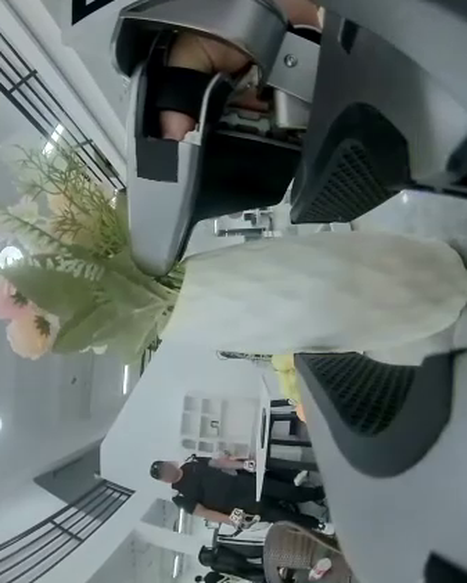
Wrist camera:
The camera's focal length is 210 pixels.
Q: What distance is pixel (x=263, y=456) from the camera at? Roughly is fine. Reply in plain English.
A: The distance between the lens and pixel (x=263, y=456) is 1.0 metres.
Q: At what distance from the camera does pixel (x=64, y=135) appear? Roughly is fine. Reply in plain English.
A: Pixel (x=64, y=135) lies at roughly 1.9 metres from the camera.
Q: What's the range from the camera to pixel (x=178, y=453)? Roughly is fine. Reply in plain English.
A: The range from the camera to pixel (x=178, y=453) is 2.7 metres.
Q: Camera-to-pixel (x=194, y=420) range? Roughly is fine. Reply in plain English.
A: The estimated depth of pixel (x=194, y=420) from the camera is 2.9 metres.
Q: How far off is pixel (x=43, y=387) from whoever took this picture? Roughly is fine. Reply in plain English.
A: Looking through the camera, pixel (x=43, y=387) is about 3.1 metres away.
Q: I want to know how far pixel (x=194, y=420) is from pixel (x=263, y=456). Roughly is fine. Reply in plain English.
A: Pixel (x=194, y=420) and pixel (x=263, y=456) are 2.3 metres apart.
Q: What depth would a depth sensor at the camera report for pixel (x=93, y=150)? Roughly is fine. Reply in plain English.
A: Pixel (x=93, y=150) is at a depth of 2.3 metres.
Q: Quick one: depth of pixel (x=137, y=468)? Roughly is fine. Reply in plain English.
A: The range from the camera to pixel (x=137, y=468) is 2.6 metres.
